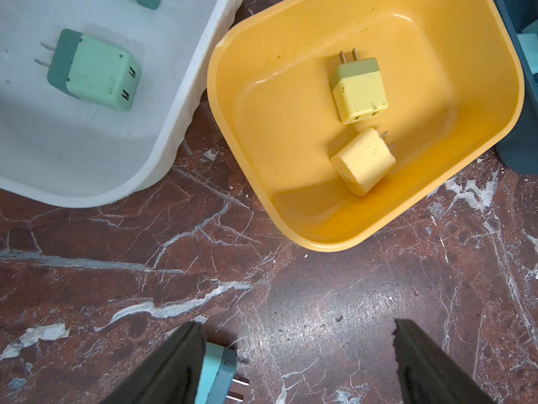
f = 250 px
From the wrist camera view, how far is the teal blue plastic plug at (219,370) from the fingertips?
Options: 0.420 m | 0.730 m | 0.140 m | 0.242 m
0.140 m
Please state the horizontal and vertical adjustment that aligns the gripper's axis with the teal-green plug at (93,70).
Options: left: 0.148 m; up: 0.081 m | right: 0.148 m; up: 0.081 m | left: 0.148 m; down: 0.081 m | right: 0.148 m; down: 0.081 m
left: 0.148 m; up: 0.081 m
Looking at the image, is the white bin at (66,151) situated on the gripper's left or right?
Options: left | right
left
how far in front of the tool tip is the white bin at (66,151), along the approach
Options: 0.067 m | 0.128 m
0.128 m
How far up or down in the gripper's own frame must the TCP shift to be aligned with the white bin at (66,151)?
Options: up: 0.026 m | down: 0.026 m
up: 0.026 m
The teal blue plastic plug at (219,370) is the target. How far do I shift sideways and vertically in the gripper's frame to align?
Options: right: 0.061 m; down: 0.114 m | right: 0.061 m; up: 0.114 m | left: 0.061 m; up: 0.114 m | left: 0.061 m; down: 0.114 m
left: 0.061 m; down: 0.114 m
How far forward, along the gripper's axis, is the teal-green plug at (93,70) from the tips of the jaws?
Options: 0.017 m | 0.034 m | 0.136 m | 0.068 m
0.136 m
